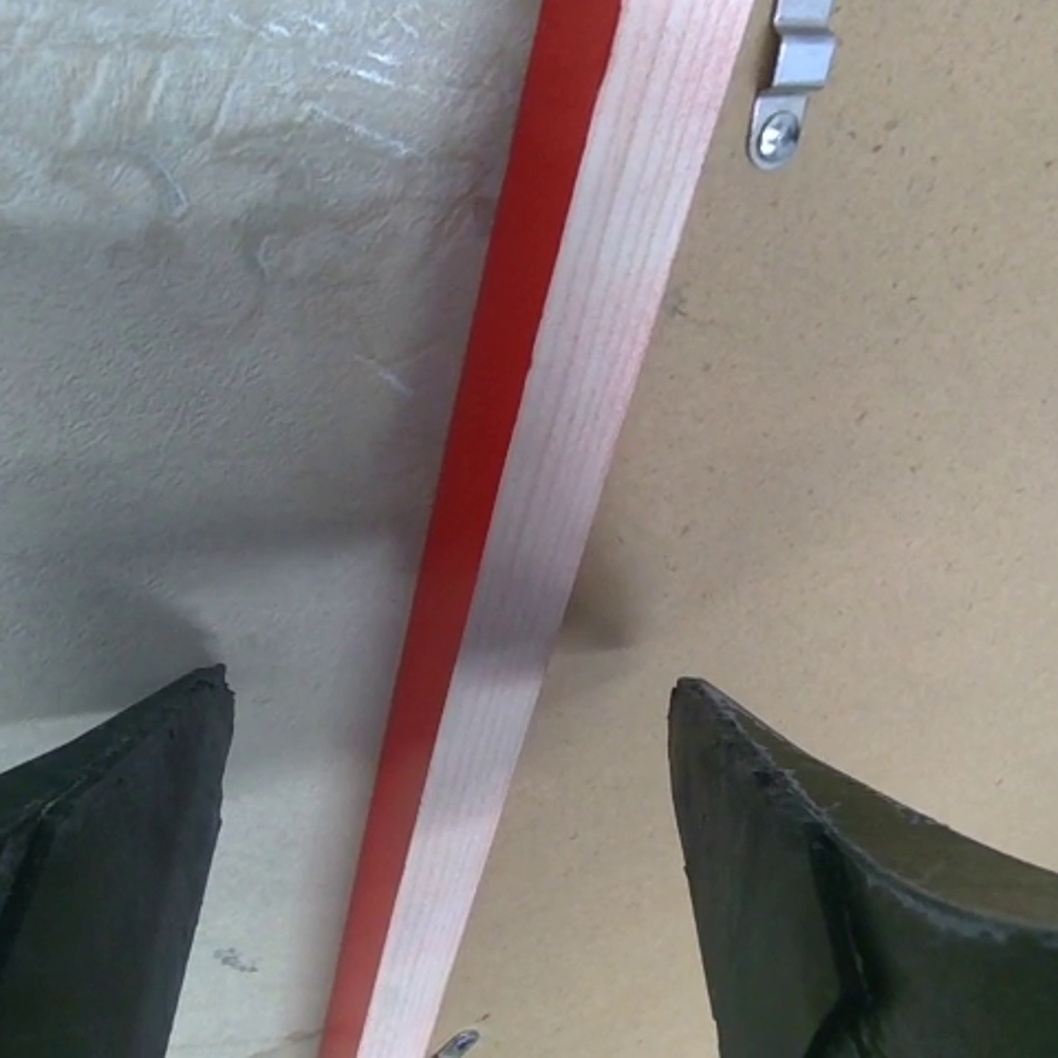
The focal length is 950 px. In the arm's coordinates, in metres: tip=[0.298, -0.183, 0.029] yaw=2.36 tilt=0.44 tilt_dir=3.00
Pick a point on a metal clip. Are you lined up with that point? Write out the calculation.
Metal clip: pixel (794, 78)
Spot straight below the gripper: (448, 688)
Gap right in the picture ≈ 0.049 m
Gap up in the picture ≈ 0.085 m
Picture right, in the arm's axes = (cos(yaw), sin(yaw)) = (cos(2.36), sin(2.36)) = (-0.710, 0.704)
Picture up, in the arm's axes = (-sin(yaw), cos(yaw)) = (-0.704, -0.710)
Move = gap right · picture right + gap up · picture up = 0.049 · (-0.710, 0.704) + 0.085 · (-0.704, -0.710) = (-0.095, -0.026) m
Goal = tip + move = (0.298, -0.183) + (-0.095, -0.026) = (0.203, -0.209) m
Distance to move = √((-0.095)² + (-0.026)²) = 0.098 m
Lined up (within 0.02 m)? 0.098 ≥ 0.02, so no
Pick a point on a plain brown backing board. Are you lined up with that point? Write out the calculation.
Plain brown backing board: pixel (1010, 519)
Spot straight below the gripper: (448, 688)
Gap right in the picture ≈ 0.121 m
Gap up in the picture ≈ 0.002 m
Picture right, in the arm's axes = (cos(yaw), sin(yaw)) = (cos(2.36), sin(2.36)) = (-0.710, 0.704)
Picture up, in the arm's axes = (-sin(yaw), cos(yaw)) = (-0.704, -0.710)
Move = gap right · picture right + gap up · picture up = 0.121 · (-0.710, 0.704) + 0.002 · (-0.704, -0.710) = (-0.087, 0.084) m
Goal = tip + move = (0.298, -0.183) + (-0.087, 0.084) = (0.211, -0.099) m
Distance to move = √((-0.087)² + 0.084²) = 0.121 m
Lined up (within 0.02 m)? 0.121 ≥ 0.02, so no
